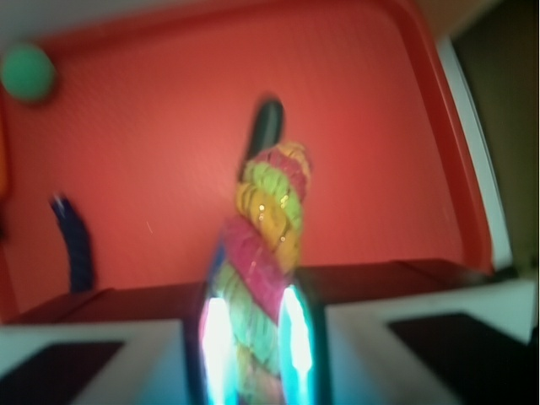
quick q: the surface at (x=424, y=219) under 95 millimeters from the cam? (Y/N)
N.
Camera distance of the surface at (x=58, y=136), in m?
Roughly 0.216 meters.
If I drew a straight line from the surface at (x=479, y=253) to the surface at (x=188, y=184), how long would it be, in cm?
Roughly 24.7 centimeters.
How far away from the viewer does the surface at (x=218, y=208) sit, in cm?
Roughly 22.1 centimeters.
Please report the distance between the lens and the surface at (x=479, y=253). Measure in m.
Roughly 0.220 meters.
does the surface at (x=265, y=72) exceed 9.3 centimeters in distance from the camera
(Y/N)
Y.
